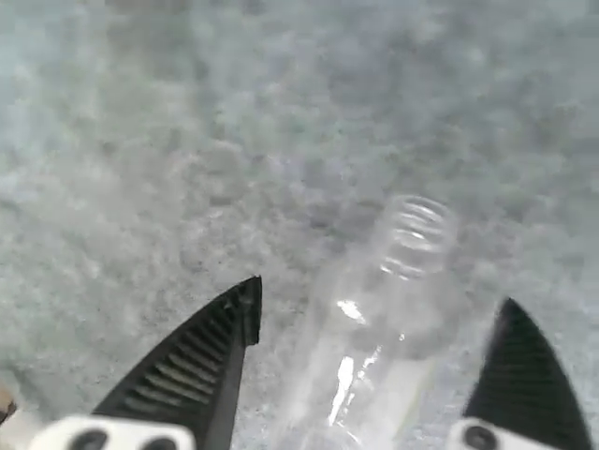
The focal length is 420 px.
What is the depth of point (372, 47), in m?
0.11
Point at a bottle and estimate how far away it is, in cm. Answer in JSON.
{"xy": [386, 308], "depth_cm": 14.4}
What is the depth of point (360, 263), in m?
0.14
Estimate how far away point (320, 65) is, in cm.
11.0
